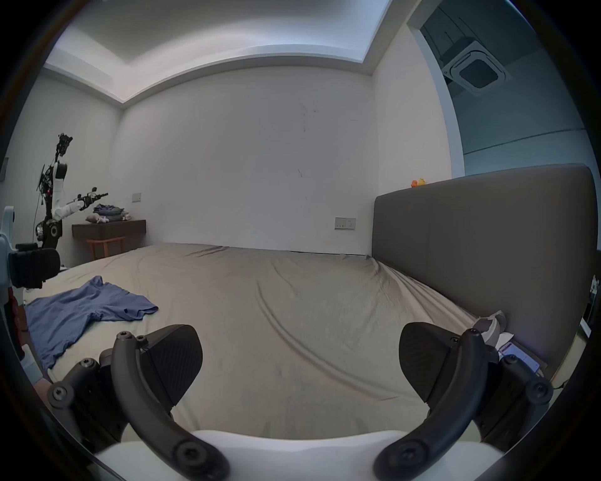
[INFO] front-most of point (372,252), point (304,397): Point (304,397).
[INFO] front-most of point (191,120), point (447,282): Point (447,282).
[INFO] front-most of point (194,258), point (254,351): Point (254,351).
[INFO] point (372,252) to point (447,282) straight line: 85.6 cm.
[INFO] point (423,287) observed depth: 67.9 cm.
